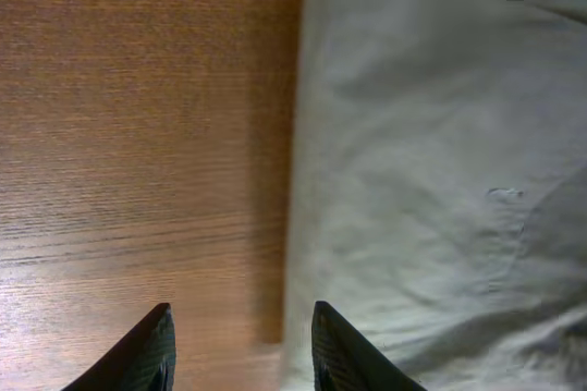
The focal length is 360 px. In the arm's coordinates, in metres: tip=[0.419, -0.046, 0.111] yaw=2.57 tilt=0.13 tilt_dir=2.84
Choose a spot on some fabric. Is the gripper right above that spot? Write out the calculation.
Fabric: pixel (442, 221)
Where the gripper would land: (218, 168)
Offset right in the image: about 0.155 m
Offset up in the image: about -0.045 m
Image right, in the arm's axes = (cos(yaw), sin(yaw)) = (cos(2.57), sin(2.57)) = (-0.841, 0.541)
Image up, in the arm's axes = (-sin(yaw), cos(yaw)) = (-0.541, -0.841)
Move = offset right * image right + offset up * image up = 0.155 * (-0.841, 0.541) + (-0.045) * (-0.541, -0.841) = (-0.106, 0.122) m
Target = tip + move = (0.419, -0.046) + (-0.106, 0.122) = (0.313, 0.076) m
Length of the move = sqrt((-0.106)^2 + 0.122^2) = 0.162 m
Lined up (within 0.02 m)? 0.162 >= 0.02, so no
